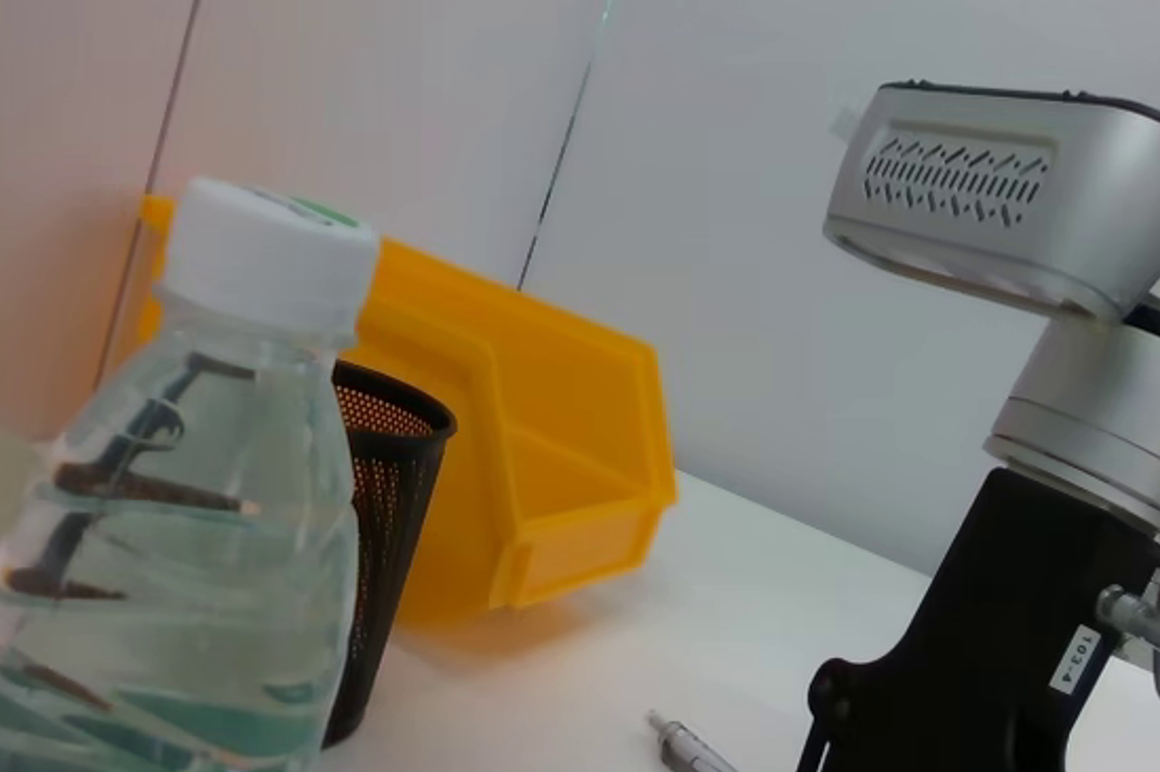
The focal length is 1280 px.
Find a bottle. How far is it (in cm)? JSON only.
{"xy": [148, 680], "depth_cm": 19.5}
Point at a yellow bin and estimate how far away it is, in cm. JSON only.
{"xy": [555, 486], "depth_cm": 58.7}
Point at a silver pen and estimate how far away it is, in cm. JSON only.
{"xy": [688, 756], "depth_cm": 45.5}
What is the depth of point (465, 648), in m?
0.50
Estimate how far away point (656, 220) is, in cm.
92.6
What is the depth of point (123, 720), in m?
0.19
